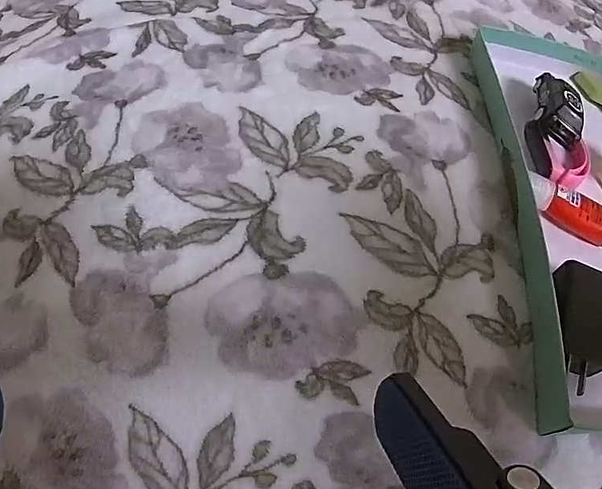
- hey which is further back, pixel (223, 297) or pixel (436, 69)
- That's pixel (436, 69).
- Depth reading at pixel (241, 53)? [millimeters]
- Around 341 millimetres.
- What's the distance to pixel (158, 234) from the camera position? [millimeters]
- 260 millimetres, roughly.
- Tell me the distance from the viewpoint to pixel (210, 213). [millimeters]
- Approximately 270 millimetres.
- Pixel (135, 265) — depth? [millimeters]
- It's 250 millimetres away.
- Distance from camera to pixel (65, 338): does it exceed 100 millimetres?
- yes
